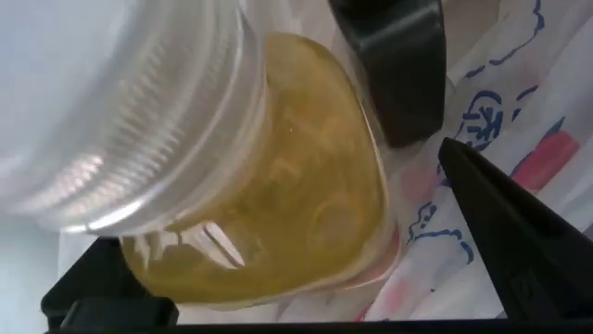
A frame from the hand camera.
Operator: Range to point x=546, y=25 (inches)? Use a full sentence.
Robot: The depth of point x=546, y=25 is 6.0 in.
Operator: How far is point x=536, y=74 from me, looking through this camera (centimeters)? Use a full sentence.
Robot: The depth of point x=536, y=74 is 14.0 cm.
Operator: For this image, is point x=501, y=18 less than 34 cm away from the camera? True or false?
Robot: true
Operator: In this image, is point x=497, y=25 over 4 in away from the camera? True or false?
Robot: true
